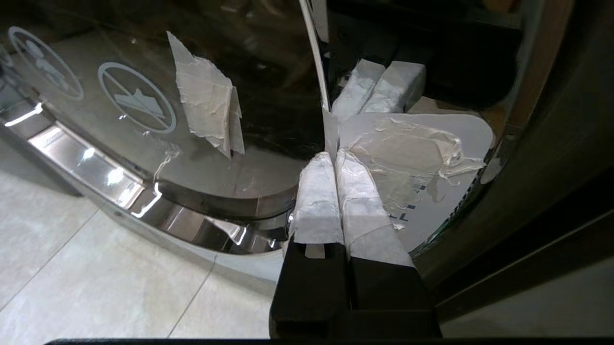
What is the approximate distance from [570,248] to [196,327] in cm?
65.6

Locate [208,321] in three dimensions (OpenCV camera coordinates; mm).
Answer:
(-211, 315, 651)

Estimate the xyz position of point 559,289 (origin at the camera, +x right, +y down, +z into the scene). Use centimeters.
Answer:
(19.4, 9.1, 23.7)

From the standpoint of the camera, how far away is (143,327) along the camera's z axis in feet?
2.093

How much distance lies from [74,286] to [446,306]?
0.754 meters

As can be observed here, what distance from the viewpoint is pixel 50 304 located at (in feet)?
2.148

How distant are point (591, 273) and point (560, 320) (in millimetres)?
67

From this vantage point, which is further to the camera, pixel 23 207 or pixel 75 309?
pixel 23 207

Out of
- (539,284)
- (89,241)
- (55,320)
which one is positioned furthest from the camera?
(89,241)

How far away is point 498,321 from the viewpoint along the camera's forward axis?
0.315m

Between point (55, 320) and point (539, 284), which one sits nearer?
point (539, 284)

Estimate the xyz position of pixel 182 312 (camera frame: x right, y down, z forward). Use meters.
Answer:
(-0.270, 0.300, 0.659)

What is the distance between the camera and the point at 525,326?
0.934 feet

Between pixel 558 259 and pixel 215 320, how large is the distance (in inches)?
24.54

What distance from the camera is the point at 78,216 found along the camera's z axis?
0.775 metres

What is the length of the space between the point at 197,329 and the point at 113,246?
295 millimetres

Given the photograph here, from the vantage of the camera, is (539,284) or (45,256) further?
(45,256)

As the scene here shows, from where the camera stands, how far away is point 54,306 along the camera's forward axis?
651 millimetres

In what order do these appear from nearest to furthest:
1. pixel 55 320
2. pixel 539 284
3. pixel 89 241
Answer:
pixel 539 284
pixel 55 320
pixel 89 241

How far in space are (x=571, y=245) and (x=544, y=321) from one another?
0.295ft

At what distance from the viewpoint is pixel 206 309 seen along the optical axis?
2.181 feet

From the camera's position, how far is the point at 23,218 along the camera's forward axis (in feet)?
2.500

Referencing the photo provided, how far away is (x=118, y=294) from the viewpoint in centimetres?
67.1
